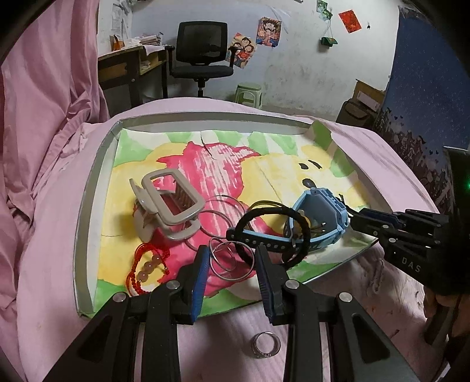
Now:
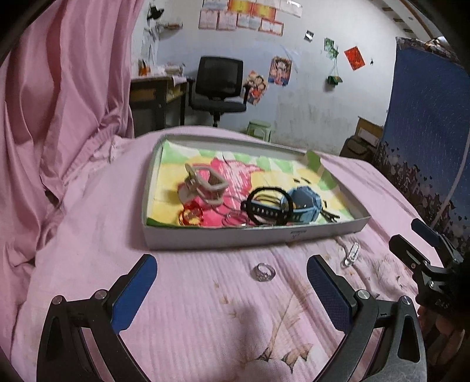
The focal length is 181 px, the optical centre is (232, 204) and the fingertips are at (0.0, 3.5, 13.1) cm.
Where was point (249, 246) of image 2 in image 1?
[242, 306]
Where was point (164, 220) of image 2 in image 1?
[113, 278]
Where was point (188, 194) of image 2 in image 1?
[145, 226]
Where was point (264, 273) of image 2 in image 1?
[264, 348]
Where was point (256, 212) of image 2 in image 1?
[252, 245]
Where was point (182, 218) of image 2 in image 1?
[133, 284]
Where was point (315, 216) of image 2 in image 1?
[338, 236]
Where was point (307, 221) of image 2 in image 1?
[326, 245]
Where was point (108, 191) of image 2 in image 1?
[53, 223]
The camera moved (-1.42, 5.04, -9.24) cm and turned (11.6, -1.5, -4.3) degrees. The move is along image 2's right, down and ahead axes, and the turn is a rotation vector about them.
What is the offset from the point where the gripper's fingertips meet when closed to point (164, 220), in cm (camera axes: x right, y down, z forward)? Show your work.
Same point in image 1: (113, 278)
Lens distortion: too large to triangulate
Depth by eye ≈ 19.1 cm
Right of the camera ≈ -7.5 cm
Down from the camera ≈ 1.7 cm
Offset = (right, down, depth) - fingertips = (-7.5, 1.7, 19.1) - (0.0, 3.5, 13.1) = (-7.5, -1.8, 6.0) cm
Between the fingers? no
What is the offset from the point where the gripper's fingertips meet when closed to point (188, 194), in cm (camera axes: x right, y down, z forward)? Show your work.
Same point in image 1: (145, 226)
Lens distortion: small
Without the rotation = (145, 226) rotated by (-11.6, 1.5, 4.3) degrees = (144, 257)
Disparity in y = 257 - 194 = 63 px
Pixels from centre = 257 - 204 = 53 px
Depth = (focal length × move down - pixels from centre × move ahead) / disparity = (181 × 5.04 - 53 × (-9.24)) / 63 = (912.24 - (-489.72)) / 63 = 1401.96 / 63 = 22.3 cm
Right of the camera = (x - centre x) × depth / focal length = (188 - 232) × 22.3 / 181 = -5.4 cm
Down from the camera = (y - centre y) × depth / focal length = (194 - 204) × 22.3 / 181 = -1.2 cm
Offset = (right, down, depth) - fingertips = (-5.4, -1.2, 22.3) - (0.0, 3.5, 13.1) = (-5.4, -4.7, 9.2) cm
Between the fingers? no
